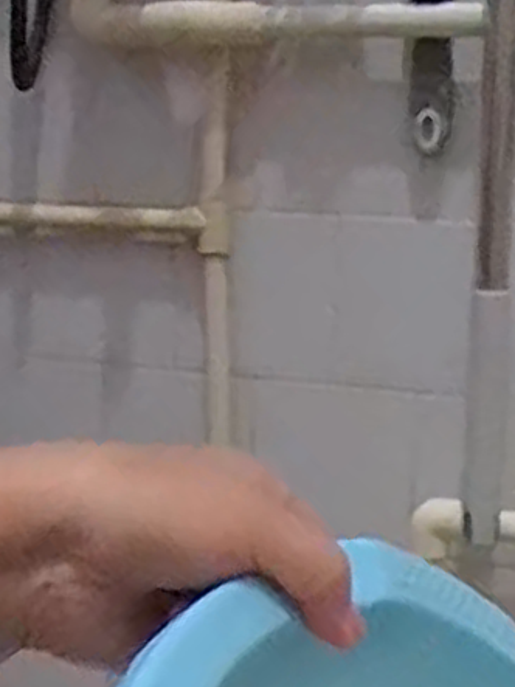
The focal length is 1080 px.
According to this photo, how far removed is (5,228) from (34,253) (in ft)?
0.113

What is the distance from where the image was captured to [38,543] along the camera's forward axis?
297 millimetres

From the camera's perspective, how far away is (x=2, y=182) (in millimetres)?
1063

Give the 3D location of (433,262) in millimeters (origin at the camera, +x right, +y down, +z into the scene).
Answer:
(149, -68, 902)

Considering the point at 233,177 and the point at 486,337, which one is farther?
the point at 233,177

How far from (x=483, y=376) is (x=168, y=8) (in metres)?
0.394

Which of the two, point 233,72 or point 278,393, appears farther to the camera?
point 278,393

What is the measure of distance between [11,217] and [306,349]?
0.956ft

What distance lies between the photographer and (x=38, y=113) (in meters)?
1.010

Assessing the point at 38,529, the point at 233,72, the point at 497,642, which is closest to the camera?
the point at 38,529

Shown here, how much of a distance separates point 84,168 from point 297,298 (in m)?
0.282

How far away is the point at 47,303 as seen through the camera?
101.9cm

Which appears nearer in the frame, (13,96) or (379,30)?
(379,30)

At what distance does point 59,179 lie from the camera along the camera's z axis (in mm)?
1092

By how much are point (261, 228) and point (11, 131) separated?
26.2cm

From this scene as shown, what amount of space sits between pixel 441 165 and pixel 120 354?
358 millimetres

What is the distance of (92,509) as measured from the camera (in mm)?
300

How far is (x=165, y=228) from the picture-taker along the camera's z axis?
3.151 ft

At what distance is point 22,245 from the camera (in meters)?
1.004

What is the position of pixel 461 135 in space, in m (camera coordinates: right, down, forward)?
(0.163, -0.166, 0.848)

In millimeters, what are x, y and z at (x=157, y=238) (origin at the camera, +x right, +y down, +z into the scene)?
(-89, -94, 965)

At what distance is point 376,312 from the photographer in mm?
945

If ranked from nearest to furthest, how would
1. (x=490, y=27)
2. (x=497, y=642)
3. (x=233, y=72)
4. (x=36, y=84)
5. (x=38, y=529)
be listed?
(x=38, y=529), (x=497, y=642), (x=490, y=27), (x=233, y=72), (x=36, y=84)
